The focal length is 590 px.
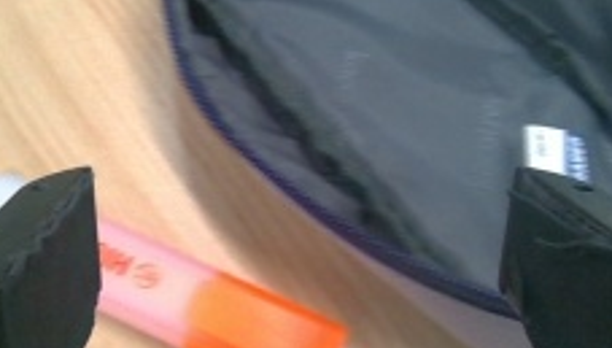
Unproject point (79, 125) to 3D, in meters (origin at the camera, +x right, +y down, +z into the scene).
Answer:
(-0.080, -0.017, 0.199)

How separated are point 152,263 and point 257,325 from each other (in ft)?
0.11

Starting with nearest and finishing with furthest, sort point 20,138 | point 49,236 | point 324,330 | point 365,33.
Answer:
point 49,236 < point 324,330 < point 20,138 < point 365,33

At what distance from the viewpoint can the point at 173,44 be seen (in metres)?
0.17

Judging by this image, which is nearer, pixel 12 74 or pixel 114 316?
pixel 114 316

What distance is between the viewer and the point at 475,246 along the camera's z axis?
17.3 cm

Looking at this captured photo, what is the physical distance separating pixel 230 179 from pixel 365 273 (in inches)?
2.08

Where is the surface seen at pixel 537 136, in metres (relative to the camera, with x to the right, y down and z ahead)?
(0.071, -0.012, 0.188)

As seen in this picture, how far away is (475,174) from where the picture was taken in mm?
190

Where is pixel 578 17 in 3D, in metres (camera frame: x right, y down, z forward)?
(0.096, -0.056, 0.218)

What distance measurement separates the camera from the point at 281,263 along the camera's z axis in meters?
0.18

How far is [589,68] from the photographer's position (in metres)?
0.21

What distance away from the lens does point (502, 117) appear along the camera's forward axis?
0.20 metres

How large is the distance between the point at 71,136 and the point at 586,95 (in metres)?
0.18

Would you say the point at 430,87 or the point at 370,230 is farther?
the point at 430,87

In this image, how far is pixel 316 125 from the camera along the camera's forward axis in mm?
188

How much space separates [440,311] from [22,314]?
10.3cm

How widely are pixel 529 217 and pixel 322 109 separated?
0.358 ft

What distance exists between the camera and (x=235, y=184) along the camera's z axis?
192 mm

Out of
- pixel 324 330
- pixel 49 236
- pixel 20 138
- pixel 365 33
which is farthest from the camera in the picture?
pixel 365 33

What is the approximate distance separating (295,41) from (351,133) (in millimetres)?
43

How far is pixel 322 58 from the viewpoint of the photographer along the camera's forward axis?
207mm

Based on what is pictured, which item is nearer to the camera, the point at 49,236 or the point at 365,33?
the point at 49,236
